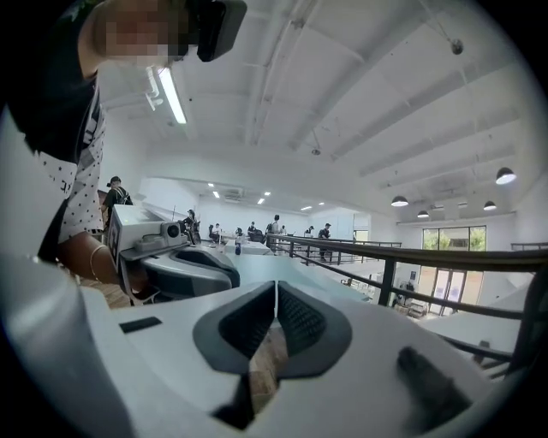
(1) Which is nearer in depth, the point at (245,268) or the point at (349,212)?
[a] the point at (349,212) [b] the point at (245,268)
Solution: b
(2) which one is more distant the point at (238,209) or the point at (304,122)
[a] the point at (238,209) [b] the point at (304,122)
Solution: a
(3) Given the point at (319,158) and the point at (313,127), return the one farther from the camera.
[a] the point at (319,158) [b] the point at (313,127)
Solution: a
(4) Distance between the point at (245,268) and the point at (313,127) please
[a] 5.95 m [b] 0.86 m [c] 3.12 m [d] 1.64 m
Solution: c
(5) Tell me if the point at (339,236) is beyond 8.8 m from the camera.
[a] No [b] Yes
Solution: a
